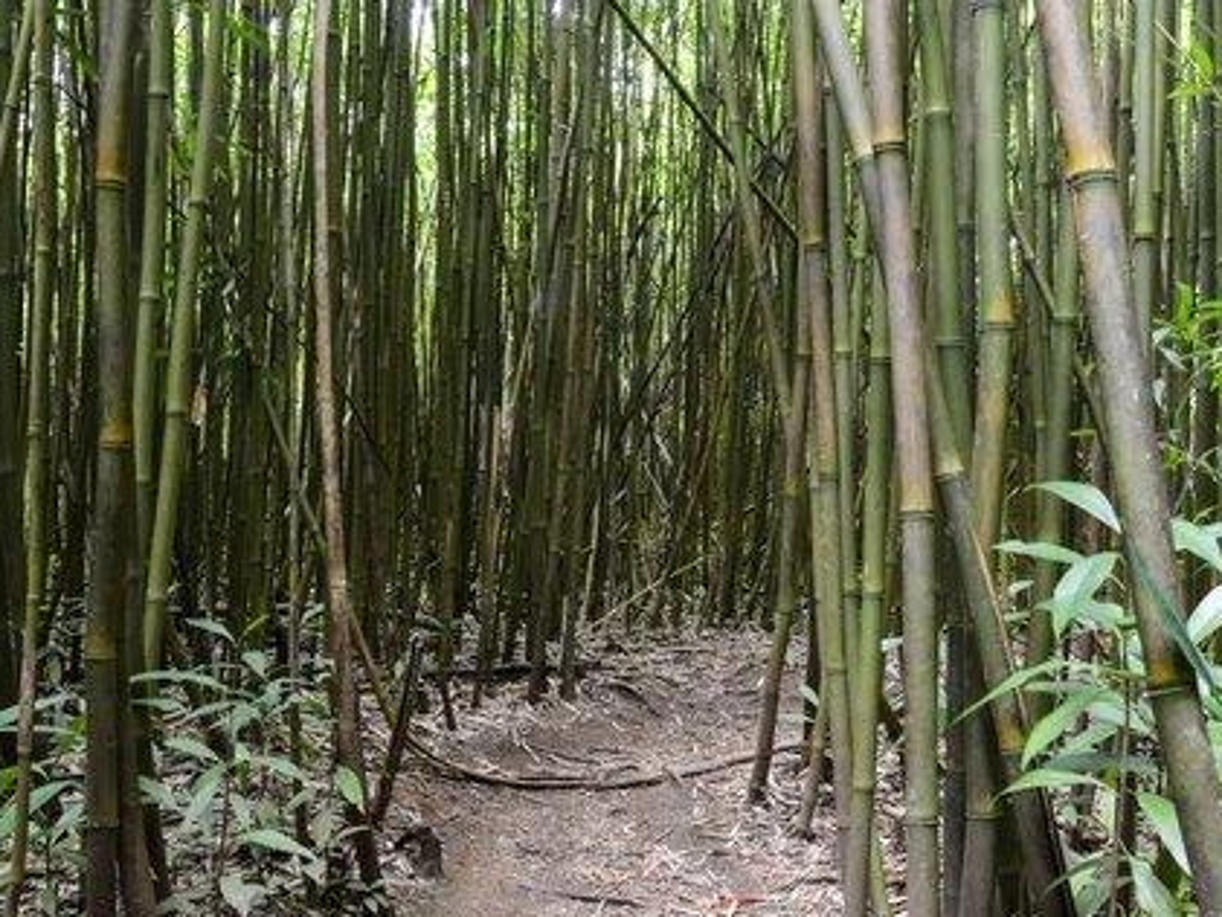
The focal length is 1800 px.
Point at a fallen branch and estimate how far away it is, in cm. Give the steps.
Location: (581, 779)
Edge pixels: (419, 755), (796, 747)
Span in pixels = √((796 - 419)² + (755 - 747)²) = 377 px
Real span ≈ 101.7 cm
Depth = focal length · real span / span in pixels = 1800 · 101.7 / 377 = 485.6 cm
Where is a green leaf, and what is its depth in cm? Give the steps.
Location: (1171, 616)
Edge pixels: (1127, 538), (1208, 689)
Span in pixels = √((1208 - 1127)² + (689 - 538)²) = 171 px
Real span ≈ 18.3 cm
Depth = focal length · real span / span in pixels = 1800 · 18.3 / 171 = 192.6 cm
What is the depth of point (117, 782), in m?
3.037
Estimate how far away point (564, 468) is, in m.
5.568
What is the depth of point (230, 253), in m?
4.611
